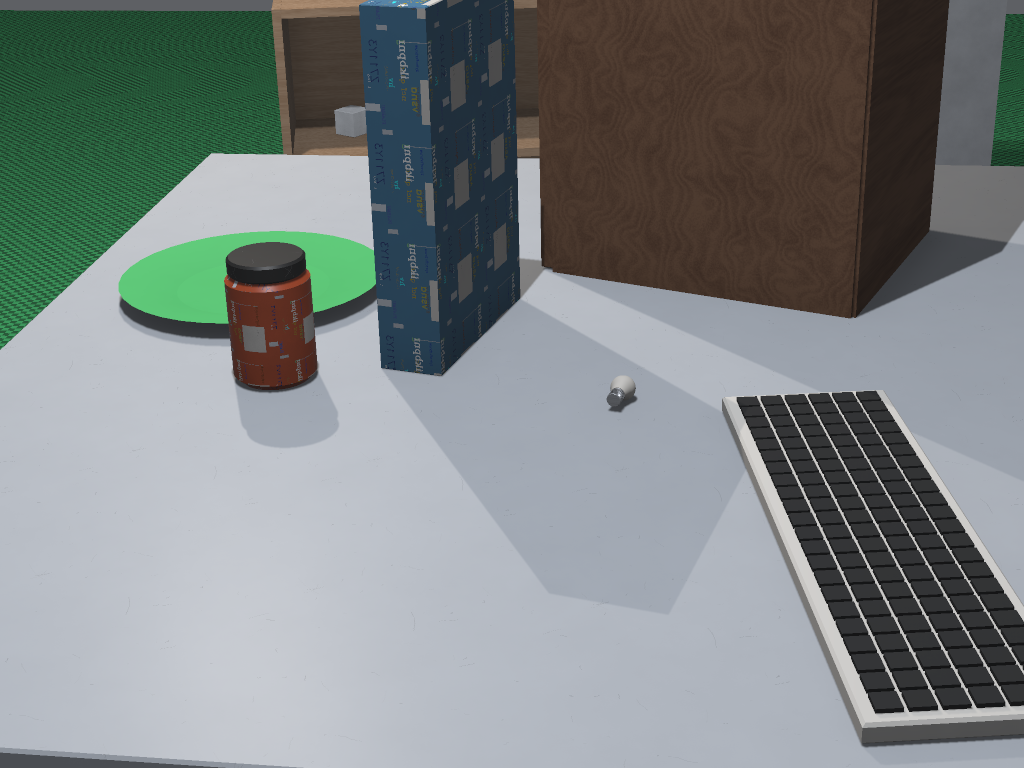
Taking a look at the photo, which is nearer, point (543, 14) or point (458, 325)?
point (458, 325)

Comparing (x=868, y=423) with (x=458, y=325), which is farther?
(x=458, y=325)

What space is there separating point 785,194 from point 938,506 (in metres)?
0.43

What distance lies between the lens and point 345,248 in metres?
1.62

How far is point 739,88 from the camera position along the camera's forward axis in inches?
56.20

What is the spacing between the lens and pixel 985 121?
9.527 feet

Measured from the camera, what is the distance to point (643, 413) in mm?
1289

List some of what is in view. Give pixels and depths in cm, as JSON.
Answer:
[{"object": "jar", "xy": [270, 315], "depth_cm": 131.4}, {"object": "bulb", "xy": [621, 390], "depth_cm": 129.4}]

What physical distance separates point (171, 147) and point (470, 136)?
120.30 inches

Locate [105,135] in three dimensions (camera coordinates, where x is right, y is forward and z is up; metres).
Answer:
(-1.100, 4.383, 0.672)

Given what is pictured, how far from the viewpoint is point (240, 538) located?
1120 mm

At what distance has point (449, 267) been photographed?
1350 mm

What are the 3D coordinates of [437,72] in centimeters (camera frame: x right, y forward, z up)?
(-5.9, 127.5, 24.5)

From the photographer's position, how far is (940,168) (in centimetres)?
187.3

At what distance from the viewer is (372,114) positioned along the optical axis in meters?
1.29

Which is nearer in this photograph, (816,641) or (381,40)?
(816,641)

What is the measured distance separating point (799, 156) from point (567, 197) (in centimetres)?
23.6

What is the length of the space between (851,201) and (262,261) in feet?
1.69
